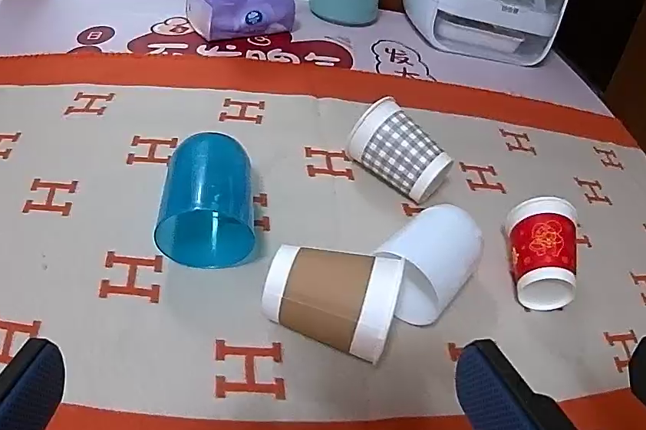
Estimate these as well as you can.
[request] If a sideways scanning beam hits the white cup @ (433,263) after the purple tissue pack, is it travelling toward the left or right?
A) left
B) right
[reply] B
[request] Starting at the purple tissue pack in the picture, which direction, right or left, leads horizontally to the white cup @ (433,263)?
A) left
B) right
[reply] B
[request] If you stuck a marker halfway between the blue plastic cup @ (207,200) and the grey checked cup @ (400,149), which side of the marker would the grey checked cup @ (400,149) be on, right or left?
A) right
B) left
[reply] A
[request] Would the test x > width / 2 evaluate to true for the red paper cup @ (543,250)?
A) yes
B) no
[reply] A
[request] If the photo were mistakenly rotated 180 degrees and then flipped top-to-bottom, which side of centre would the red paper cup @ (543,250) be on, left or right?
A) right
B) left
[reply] B
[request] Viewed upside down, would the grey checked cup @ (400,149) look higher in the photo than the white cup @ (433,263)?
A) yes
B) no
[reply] B
